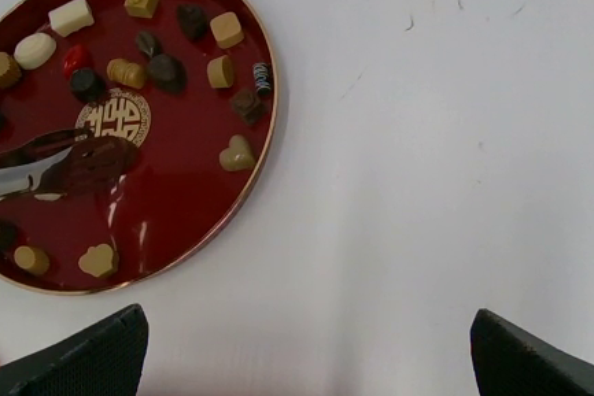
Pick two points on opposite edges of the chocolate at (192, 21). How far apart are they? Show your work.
True size ≈ 3.1 cm
Edges: (184, 4), (201, 38)
Apparent size = sqrt((201 - 184)^2 + (38 - 4)^2) = 38 px
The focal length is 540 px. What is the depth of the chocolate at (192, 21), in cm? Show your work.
Depth = focal length * true size / apparent size = 540 * 3.1 / 38 = 44.1 cm
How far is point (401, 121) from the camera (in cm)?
41.0
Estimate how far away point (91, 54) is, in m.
0.475
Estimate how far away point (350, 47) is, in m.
0.435
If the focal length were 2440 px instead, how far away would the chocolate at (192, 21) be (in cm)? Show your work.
Depth = focal length * true size / apparent size = 2440 * 3.1 / 38 = 199.1 cm
